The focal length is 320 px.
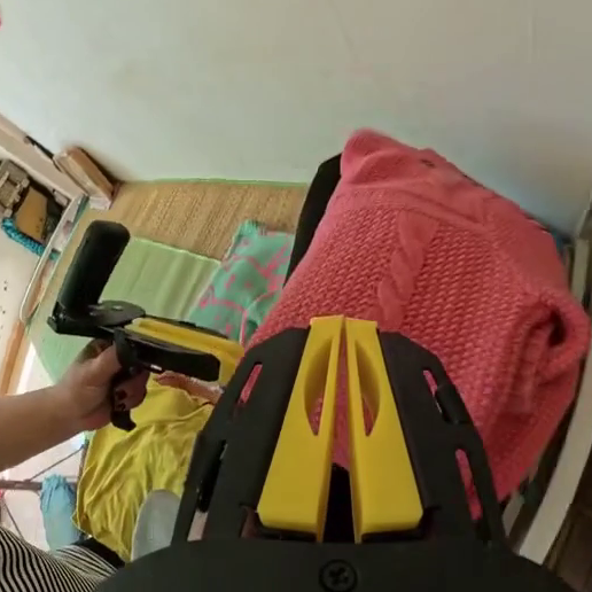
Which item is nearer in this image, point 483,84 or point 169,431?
point 483,84

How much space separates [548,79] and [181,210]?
1.057 m

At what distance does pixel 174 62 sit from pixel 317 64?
321 mm

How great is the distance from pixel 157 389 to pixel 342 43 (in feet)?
2.111

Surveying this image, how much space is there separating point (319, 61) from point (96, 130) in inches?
36.64

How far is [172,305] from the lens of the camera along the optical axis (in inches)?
36.21

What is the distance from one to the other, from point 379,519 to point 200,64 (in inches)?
29.29

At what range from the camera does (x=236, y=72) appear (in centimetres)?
55.0

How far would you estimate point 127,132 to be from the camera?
0.928 meters

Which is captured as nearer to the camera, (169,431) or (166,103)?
(169,431)

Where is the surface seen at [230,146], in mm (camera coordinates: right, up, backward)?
(-179, 392, -811)

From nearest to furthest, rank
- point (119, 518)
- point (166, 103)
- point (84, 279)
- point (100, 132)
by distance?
1. point (84, 279)
2. point (119, 518)
3. point (166, 103)
4. point (100, 132)

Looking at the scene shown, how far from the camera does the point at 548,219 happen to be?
500 mm

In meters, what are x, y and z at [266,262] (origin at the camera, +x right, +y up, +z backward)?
(-0.071, 0.082, -0.781)

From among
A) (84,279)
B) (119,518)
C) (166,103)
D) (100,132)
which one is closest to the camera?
(84,279)

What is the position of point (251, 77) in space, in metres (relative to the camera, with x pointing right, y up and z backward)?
(-0.095, 0.414, -0.549)

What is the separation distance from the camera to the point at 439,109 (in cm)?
44.1

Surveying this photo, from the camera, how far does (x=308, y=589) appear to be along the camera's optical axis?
0.039 m

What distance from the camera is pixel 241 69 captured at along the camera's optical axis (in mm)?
537

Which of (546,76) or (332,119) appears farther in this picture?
(332,119)

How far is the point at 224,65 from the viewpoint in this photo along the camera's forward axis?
54.0 cm

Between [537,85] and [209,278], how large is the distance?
2.725 feet

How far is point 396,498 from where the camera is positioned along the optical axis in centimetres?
5.7
